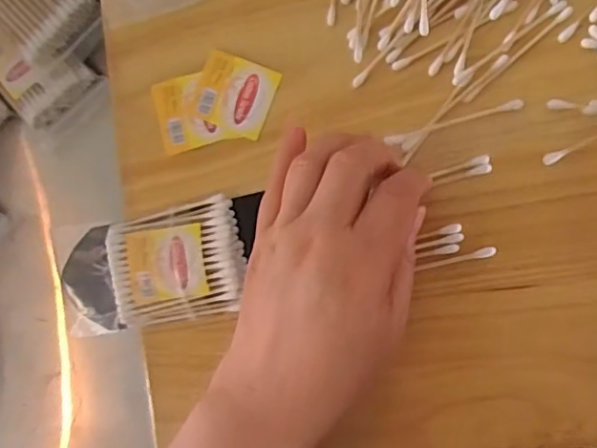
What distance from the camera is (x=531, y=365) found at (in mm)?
282

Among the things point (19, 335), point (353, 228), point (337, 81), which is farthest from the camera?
point (19, 335)

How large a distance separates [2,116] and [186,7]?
0.17 metres

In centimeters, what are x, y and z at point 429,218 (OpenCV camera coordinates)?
(6.8, -0.3, 28.8)

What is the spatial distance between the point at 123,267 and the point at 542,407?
0.23m

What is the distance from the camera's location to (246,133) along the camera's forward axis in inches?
12.62

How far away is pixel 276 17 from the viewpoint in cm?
31.6

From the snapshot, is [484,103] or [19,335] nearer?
[484,103]

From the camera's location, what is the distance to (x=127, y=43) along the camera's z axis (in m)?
0.33

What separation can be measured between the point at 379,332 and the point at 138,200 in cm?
16.3

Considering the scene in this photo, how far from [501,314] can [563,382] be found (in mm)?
46

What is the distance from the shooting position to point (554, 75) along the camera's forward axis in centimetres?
27.8

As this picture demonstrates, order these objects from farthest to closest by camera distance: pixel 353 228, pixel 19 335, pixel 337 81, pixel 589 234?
1. pixel 19 335
2. pixel 337 81
3. pixel 589 234
4. pixel 353 228

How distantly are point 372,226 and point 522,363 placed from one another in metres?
0.12

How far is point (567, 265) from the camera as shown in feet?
0.92

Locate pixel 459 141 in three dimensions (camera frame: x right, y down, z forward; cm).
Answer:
(8.6, -4.4, 29.2)

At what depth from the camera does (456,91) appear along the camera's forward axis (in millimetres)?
290

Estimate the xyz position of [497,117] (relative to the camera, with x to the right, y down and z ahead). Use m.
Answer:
(0.105, -0.056, 0.287)

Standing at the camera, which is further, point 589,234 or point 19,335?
point 19,335

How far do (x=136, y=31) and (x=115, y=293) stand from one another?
14.8cm

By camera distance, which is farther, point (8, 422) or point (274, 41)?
point (8, 422)

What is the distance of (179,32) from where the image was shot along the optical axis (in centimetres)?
32.8

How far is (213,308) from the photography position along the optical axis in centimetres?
31.8
